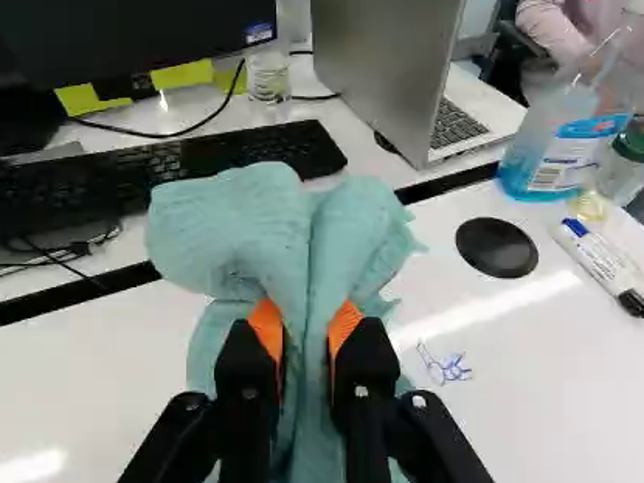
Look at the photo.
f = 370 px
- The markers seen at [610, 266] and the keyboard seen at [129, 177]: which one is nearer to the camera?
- the markers
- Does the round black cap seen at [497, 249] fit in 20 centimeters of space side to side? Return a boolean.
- true
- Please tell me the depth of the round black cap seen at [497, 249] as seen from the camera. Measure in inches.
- 16.6 inches
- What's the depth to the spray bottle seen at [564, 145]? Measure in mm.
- 402 millimeters
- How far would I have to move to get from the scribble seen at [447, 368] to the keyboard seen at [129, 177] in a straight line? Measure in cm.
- 41.1 centimeters
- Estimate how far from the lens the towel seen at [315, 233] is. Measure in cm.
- 14.9 centimeters
